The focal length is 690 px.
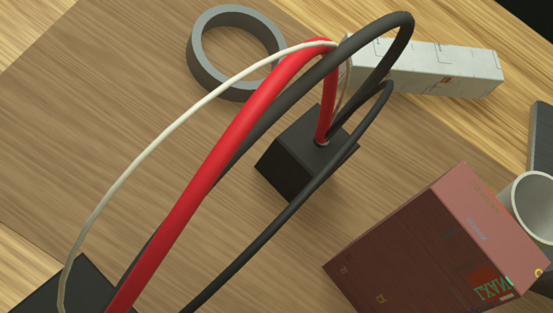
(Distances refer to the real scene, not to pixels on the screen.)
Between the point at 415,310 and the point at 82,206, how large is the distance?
27.1 cm

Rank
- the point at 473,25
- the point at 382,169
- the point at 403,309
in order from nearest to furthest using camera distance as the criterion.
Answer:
the point at 403,309
the point at 382,169
the point at 473,25

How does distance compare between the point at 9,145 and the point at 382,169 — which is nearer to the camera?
the point at 9,145

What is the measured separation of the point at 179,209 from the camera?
0.346 metres

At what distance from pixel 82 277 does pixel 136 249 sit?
0.357 ft

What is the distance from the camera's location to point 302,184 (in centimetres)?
57.9

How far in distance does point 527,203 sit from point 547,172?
0.105 metres

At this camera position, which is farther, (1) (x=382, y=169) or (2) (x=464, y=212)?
(1) (x=382, y=169)

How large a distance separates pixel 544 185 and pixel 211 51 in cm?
32.5

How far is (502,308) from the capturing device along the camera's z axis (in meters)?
0.643

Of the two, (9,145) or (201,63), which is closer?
(9,145)

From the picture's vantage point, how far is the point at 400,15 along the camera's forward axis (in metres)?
0.438

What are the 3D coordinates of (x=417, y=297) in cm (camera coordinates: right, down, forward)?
(10.4, 10.4, 51.6)

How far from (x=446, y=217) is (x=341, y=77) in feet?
0.848

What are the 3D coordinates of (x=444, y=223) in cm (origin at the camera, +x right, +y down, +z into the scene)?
(11.0, 4.4, 45.3)

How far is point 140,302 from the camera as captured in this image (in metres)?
0.532

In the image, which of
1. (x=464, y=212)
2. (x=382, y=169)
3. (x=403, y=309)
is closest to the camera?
(x=464, y=212)

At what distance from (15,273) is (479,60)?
48.4cm

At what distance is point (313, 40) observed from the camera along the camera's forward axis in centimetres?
39.0

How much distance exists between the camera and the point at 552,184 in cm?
60.4

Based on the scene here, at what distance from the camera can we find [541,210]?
2.046 ft

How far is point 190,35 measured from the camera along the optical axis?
63.7cm

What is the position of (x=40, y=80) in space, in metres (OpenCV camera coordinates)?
(-0.198, -0.064, 0.582)
